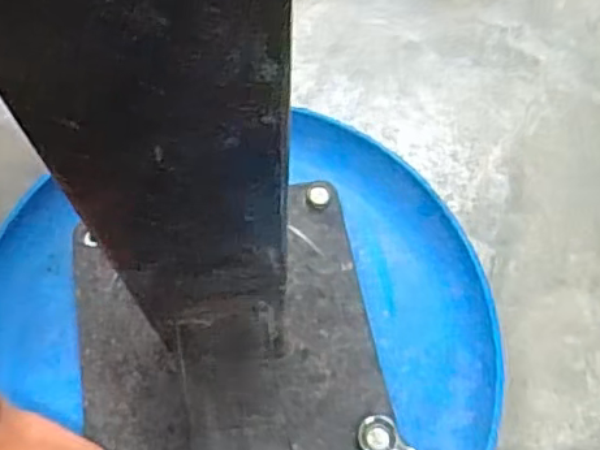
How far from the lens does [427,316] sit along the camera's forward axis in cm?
44.4

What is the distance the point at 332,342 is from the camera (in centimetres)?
41.5

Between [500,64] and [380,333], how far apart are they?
0.219 m

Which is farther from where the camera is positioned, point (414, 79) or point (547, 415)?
point (414, 79)

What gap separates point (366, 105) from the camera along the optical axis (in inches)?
20.06

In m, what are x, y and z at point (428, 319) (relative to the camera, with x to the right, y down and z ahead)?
(0.073, 0.053, 0.443)

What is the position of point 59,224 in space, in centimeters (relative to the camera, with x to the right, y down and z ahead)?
(-15.1, 0.0, 44.4)

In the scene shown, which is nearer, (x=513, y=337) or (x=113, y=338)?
(x=113, y=338)

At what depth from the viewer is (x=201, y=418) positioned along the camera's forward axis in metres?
0.294

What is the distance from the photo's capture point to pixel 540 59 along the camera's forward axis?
530mm

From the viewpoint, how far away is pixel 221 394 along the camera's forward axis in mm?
297

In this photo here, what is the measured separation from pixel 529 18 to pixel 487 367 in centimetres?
26.3

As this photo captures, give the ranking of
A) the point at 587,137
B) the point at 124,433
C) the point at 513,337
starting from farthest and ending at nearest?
the point at 587,137, the point at 513,337, the point at 124,433

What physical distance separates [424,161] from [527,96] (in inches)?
3.60

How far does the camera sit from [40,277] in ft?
1.449

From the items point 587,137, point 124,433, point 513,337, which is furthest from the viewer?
point 587,137

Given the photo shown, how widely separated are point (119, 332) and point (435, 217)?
20.0cm

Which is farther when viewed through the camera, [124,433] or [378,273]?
[378,273]

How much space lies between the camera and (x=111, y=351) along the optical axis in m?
0.407

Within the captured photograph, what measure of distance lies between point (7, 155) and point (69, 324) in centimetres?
14.0

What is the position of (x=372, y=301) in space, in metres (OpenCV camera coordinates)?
(0.042, 0.044, 0.450)

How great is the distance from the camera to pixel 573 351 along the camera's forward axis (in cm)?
44.8

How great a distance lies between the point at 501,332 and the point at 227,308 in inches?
7.70
